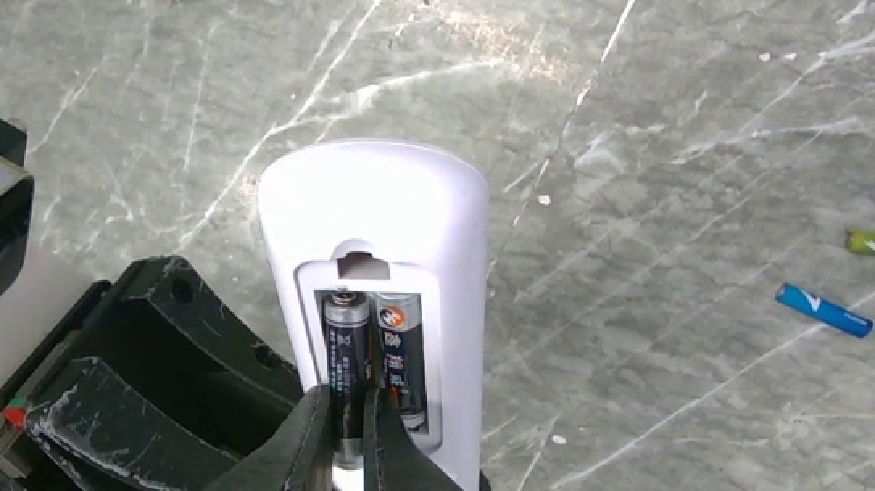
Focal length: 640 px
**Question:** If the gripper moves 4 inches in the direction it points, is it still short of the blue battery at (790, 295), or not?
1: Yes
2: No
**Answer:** 1

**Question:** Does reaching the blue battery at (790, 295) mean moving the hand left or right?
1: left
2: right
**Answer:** 2

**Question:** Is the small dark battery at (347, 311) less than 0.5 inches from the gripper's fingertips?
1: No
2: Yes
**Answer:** 1

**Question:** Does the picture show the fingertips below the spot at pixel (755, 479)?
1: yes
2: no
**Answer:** 2

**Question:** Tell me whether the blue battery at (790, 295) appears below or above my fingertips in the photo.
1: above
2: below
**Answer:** 1

